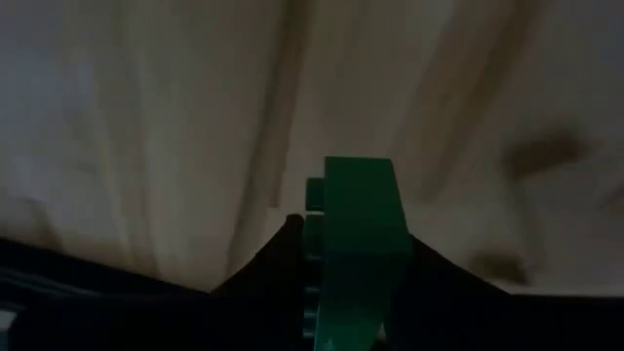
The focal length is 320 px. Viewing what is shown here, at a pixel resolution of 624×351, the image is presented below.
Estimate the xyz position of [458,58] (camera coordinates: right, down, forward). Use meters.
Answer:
(0.048, -0.040, 0.104)

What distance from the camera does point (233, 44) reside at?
113 millimetres

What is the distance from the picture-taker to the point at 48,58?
0.416ft

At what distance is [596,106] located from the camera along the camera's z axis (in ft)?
0.35

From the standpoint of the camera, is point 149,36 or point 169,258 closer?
point 149,36

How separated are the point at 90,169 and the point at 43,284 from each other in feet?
0.38

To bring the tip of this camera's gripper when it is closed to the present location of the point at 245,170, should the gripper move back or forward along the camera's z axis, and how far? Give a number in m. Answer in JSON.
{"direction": "forward", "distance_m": 0.037}

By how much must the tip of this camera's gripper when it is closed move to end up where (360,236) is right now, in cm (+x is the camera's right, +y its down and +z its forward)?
(0.1, -0.6, -3.6)

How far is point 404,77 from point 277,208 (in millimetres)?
86

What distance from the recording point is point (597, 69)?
10.1 cm

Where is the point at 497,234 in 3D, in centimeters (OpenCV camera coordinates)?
(8.5, 2.6, 14.6)

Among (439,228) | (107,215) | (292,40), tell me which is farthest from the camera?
(107,215)

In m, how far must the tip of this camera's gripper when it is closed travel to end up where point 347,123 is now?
0.04

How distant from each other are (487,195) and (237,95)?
113 millimetres

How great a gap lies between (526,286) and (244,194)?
0.512ft

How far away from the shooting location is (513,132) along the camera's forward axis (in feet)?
0.38

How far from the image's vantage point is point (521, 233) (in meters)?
0.14

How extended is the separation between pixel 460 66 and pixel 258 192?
101mm

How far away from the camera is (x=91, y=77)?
0.13 meters

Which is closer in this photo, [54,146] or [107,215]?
[54,146]

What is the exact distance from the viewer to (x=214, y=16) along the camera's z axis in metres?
0.11

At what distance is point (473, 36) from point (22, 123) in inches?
7.78

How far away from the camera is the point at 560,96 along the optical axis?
0.11 m

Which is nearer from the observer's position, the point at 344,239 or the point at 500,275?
the point at 344,239

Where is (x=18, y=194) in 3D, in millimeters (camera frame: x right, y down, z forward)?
(-174, 9, 184)

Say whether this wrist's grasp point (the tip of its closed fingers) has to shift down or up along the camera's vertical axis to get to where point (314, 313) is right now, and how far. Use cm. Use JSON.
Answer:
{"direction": "down", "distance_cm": 1.8}

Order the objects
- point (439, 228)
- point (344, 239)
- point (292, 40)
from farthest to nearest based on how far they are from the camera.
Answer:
1. point (439, 228)
2. point (292, 40)
3. point (344, 239)
